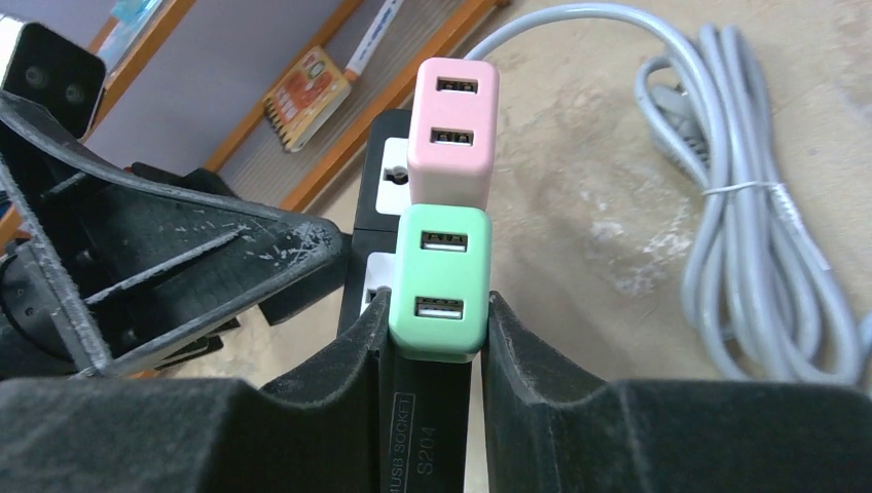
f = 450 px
[request] Depth reading at the green USB plug seen at (437, 317)? A rough figure will do.
[reply] around 116 mm
[request] What is the maximum extent of the green USB plug seen at (437, 317)? A rough figure will do.
[reply] around 42 mm
[request] What does the green USB plug seen at (437, 317) measure across? A rough figure will do.
[reply] around 25 mm
